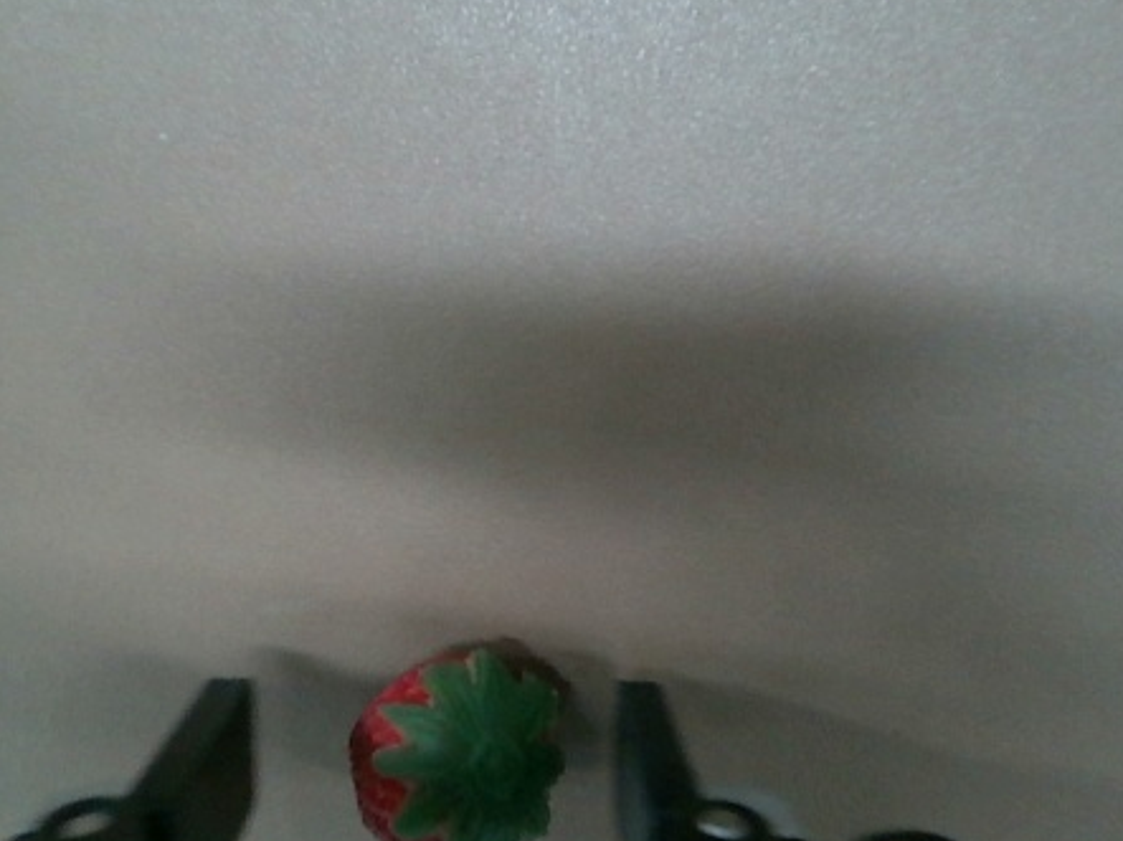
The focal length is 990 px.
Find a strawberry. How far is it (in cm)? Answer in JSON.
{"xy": [452, 751], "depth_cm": 14.2}
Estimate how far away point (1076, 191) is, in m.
0.132
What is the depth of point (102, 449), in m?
0.164
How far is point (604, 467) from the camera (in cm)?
15.0
